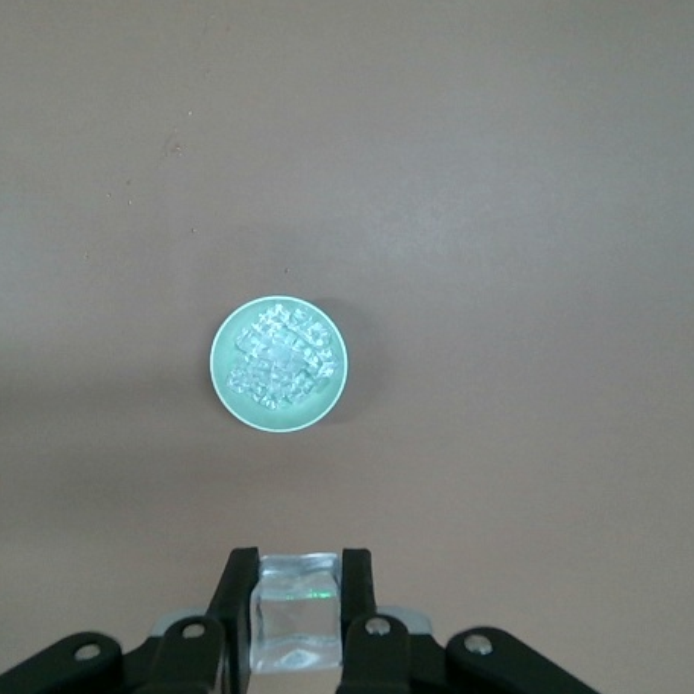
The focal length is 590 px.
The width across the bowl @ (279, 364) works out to 13.7 centimetres.
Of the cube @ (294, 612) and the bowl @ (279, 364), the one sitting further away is the bowl.
